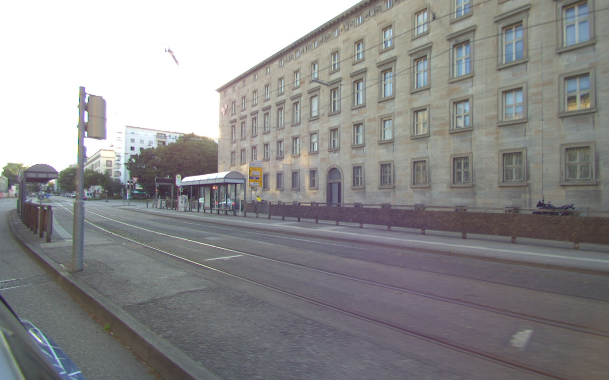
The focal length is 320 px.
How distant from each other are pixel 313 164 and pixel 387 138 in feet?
32.8

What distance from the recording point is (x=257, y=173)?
42540mm

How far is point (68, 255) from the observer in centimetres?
713

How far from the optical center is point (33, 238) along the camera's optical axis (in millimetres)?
10041

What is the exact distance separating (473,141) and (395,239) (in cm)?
1660

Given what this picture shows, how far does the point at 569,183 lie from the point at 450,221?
13.6 meters

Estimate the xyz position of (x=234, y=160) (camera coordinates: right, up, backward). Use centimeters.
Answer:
(-1102, 467, -5332)

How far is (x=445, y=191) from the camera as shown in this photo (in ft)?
80.8

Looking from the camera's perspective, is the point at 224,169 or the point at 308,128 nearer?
the point at 308,128

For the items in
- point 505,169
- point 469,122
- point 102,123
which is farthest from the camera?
point 469,122

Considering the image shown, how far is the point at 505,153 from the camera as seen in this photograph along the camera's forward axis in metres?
21.5

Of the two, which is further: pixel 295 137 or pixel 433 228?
pixel 295 137

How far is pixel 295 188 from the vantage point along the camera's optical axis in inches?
1548

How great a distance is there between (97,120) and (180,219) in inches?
659

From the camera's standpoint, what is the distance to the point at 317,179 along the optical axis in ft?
118

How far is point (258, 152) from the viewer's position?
4609 centimetres

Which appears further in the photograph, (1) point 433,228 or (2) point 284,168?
(2) point 284,168

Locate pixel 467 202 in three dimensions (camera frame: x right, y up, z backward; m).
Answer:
(12.30, -0.98, -23.29)

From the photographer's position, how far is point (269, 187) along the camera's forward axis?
4369cm

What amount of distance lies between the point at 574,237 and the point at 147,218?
24307mm

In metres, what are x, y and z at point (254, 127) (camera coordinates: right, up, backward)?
(-6.84, 9.11, -48.10)

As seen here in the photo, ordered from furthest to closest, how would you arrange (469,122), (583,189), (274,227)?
(469,122) > (583,189) > (274,227)

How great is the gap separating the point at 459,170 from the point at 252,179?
25820mm
